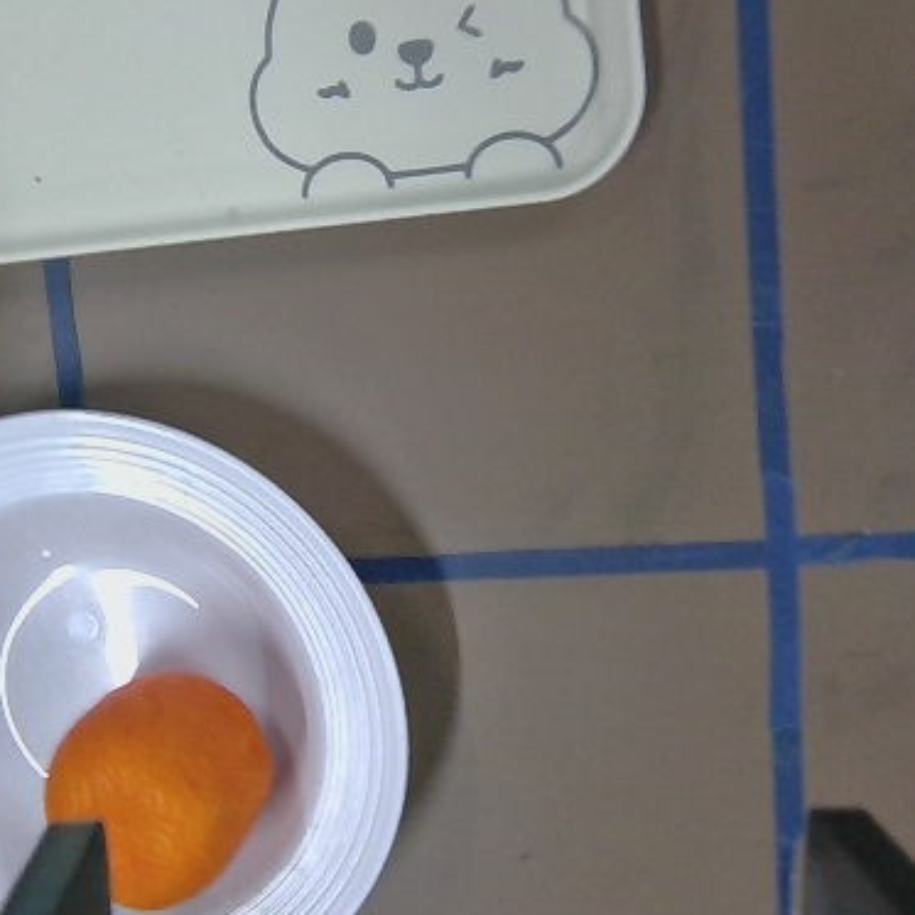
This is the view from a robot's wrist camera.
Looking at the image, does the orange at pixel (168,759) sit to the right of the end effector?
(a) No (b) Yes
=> a
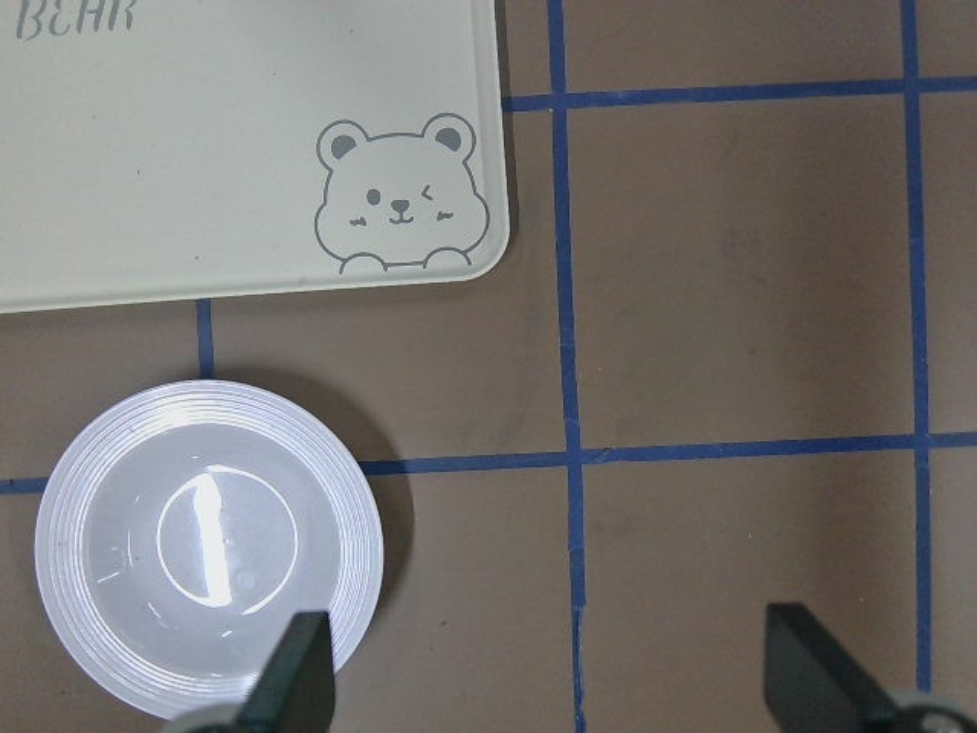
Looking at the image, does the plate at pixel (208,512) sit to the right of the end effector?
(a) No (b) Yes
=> a
